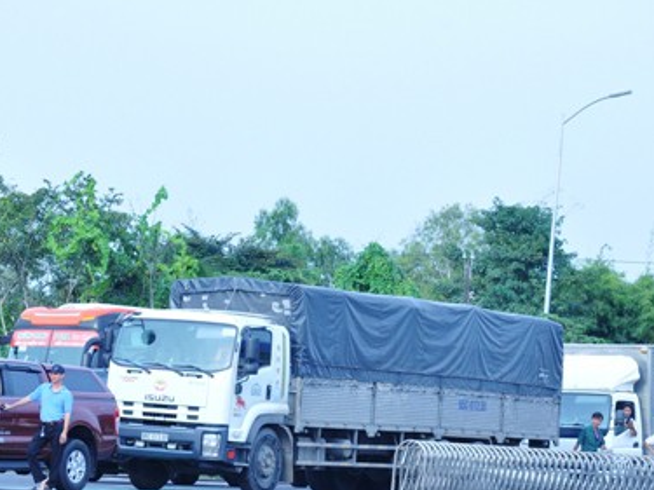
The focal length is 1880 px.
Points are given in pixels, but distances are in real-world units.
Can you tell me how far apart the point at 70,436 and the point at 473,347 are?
979cm

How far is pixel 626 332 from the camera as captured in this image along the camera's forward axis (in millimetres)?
69020

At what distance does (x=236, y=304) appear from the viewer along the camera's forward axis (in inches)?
1123

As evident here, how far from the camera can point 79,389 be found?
80.4ft

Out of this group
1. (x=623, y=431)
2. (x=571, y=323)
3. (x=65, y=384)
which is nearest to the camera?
(x=65, y=384)

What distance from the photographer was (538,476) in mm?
27774

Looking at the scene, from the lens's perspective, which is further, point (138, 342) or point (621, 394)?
point (621, 394)

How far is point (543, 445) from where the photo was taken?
1328 inches

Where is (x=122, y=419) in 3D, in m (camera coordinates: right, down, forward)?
(-2.90, 2.48, 26.64)

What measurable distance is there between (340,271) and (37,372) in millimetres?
38572

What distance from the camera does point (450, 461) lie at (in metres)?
26.8

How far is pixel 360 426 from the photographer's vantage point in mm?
29061

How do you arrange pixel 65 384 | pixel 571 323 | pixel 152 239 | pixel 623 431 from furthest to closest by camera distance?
pixel 571 323, pixel 152 239, pixel 623 431, pixel 65 384

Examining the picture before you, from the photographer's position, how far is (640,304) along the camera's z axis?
69.3 m

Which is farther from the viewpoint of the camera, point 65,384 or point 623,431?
point 623,431

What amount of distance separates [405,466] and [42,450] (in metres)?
5.94

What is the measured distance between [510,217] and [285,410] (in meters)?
36.5

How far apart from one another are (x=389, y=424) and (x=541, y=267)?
33.9 metres

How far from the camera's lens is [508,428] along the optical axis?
32573 mm

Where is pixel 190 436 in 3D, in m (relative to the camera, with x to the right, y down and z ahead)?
(-1.90, 2.68, 26.18)

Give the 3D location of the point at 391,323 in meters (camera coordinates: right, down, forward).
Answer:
(1.04, 1.26, 30.26)

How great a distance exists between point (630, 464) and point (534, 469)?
1.99 m

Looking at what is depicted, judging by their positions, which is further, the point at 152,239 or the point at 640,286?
the point at 640,286
